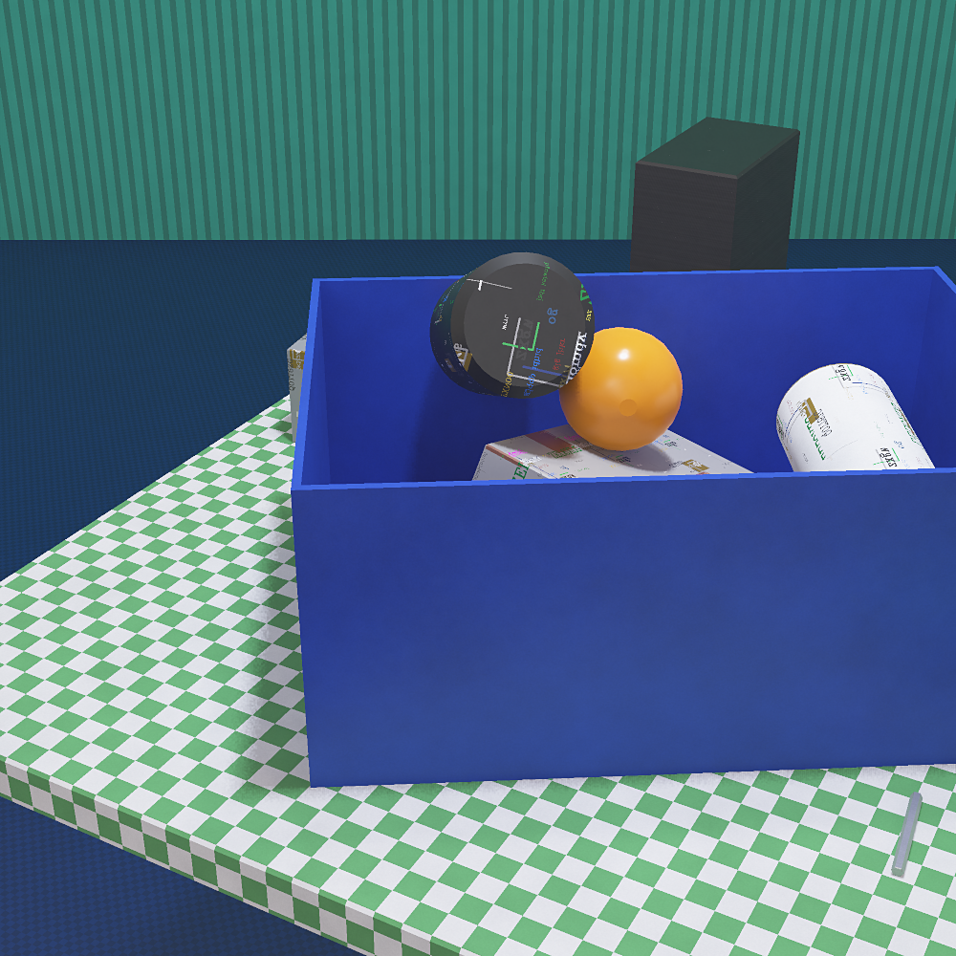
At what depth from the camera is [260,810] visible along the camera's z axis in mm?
736

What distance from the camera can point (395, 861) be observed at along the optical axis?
0.704 metres

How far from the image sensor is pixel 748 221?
2.324 metres

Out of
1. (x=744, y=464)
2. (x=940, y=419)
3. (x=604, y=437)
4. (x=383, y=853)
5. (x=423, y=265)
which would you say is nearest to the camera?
(x=383, y=853)

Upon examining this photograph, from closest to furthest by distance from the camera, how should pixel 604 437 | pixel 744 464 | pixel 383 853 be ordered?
pixel 383 853
pixel 604 437
pixel 744 464

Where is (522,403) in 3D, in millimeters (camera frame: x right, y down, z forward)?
(28, -46, 940)

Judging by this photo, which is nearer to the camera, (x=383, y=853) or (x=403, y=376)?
(x=383, y=853)

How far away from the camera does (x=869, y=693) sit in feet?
2.436

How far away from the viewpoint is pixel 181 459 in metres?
2.714

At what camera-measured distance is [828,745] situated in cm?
75.7

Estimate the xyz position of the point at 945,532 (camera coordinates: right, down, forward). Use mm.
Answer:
(218, 26, 700)

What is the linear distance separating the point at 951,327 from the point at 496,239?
2.910 meters

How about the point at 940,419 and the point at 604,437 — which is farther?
the point at 940,419

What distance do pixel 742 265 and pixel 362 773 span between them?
1738mm

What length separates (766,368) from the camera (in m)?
0.938

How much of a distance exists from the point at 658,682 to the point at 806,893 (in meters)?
0.119

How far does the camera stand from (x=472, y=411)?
940mm

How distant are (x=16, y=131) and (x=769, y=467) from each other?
3.046m

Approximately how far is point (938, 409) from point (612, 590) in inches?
12.32

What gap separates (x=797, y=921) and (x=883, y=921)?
3.8 cm

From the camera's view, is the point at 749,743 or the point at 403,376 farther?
the point at 403,376

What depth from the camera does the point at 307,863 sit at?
2.307ft

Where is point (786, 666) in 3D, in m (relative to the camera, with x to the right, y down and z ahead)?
(0.150, 0.092, 0.732)
